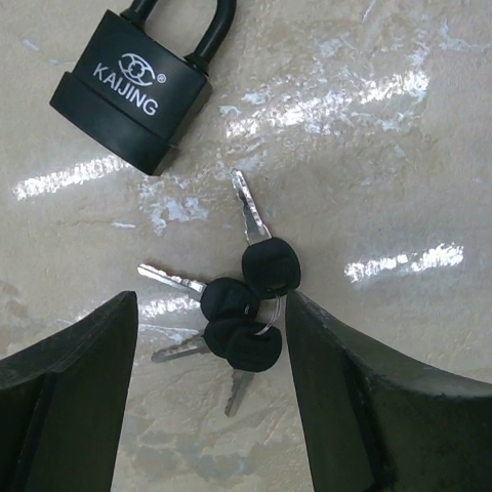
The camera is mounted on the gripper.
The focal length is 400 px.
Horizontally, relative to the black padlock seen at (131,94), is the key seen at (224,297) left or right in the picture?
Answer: Right.
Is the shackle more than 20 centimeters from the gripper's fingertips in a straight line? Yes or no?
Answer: No.
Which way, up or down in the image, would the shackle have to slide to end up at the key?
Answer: Down.
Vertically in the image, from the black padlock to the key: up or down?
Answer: Down.
